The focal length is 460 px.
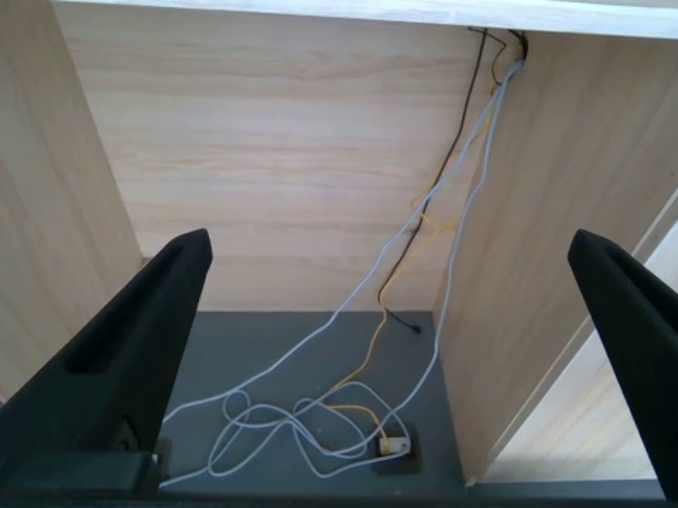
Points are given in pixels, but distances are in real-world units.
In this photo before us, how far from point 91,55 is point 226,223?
38.7 centimetres

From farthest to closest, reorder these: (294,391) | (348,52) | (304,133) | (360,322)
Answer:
(360,322)
(294,391)
(304,133)
(348,52)

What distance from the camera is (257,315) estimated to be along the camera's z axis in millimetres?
1225

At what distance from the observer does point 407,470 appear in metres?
1.00

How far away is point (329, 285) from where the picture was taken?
3.853ft

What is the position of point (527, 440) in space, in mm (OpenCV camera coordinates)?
(323, 320, 782)

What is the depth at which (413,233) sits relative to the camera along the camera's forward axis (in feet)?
3.45

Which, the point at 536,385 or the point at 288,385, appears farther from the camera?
the point at 288,385

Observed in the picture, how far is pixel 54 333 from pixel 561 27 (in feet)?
2.53

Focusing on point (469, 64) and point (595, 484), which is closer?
point (469, 64)

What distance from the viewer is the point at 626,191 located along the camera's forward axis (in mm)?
501

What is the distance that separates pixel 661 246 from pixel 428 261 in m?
0.67

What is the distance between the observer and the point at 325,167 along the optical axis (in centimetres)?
93.6

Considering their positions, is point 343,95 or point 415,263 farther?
point 415,263

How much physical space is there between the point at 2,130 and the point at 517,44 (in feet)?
2.47

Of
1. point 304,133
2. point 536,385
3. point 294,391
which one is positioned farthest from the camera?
point 294,391

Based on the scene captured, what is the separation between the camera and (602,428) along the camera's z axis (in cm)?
75.1

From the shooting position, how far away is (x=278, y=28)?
0.76 m

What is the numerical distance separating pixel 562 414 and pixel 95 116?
36.40 inches

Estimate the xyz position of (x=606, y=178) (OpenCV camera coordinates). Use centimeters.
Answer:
(31.3, -8.8, 53.5)

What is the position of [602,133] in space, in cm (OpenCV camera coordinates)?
(31.4, -14.3, 54.7)

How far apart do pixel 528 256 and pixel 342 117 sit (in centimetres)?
40.8

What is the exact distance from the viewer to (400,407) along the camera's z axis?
1.08 m
